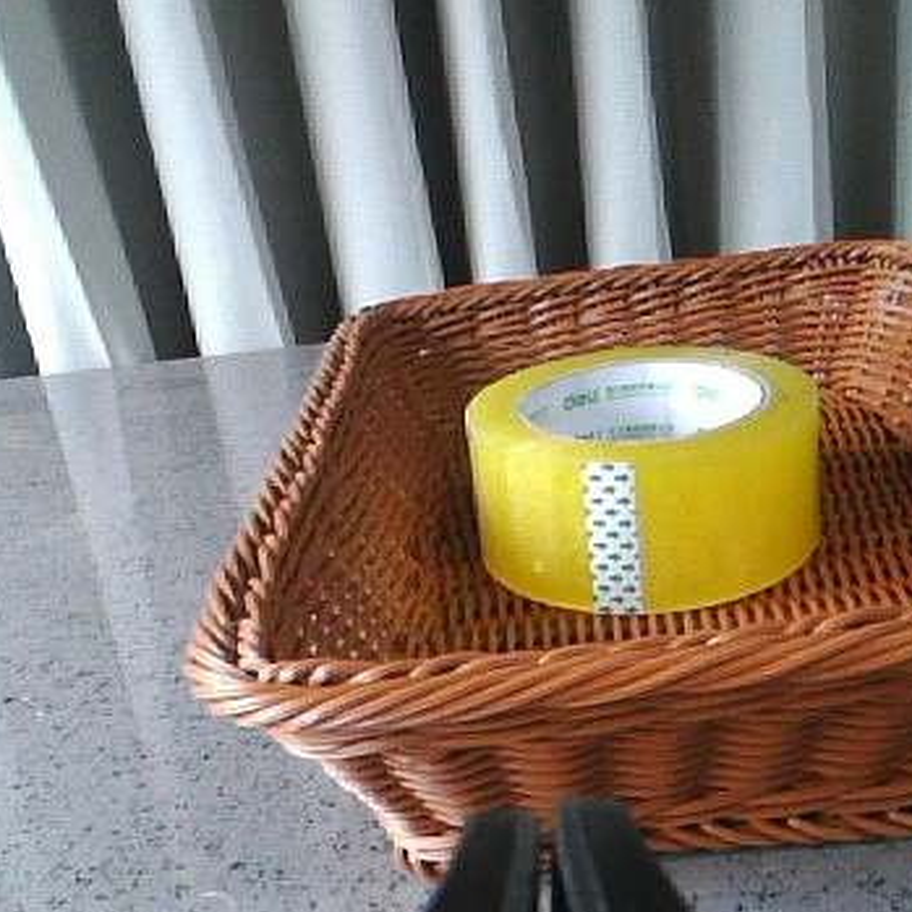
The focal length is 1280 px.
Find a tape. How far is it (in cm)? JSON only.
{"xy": [644, 476], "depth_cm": 36.0}
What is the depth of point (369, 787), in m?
0.278
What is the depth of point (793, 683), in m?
0.240
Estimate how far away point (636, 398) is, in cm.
44.2
